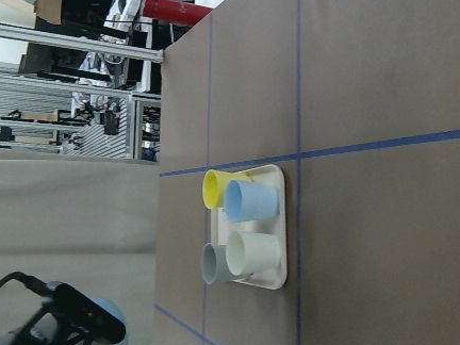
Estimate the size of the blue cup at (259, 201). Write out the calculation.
Physical size ~ 9.6 cm
Endpoints: (225, 201), (278, 201)
Size in the image = 278 - 225 = 53 px
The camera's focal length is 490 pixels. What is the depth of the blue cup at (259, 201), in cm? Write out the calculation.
Depth = focal length * physical size / size in the image = 490 * 9.6 / 53 = 88.8 cm
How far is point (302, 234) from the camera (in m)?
0.808
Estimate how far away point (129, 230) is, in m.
2.030
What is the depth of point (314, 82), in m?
0.808
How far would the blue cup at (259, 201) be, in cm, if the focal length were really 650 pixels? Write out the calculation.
Depth = focal length * physical size / size in the image = 650 * 9.6 / 53 = 117.7 cm
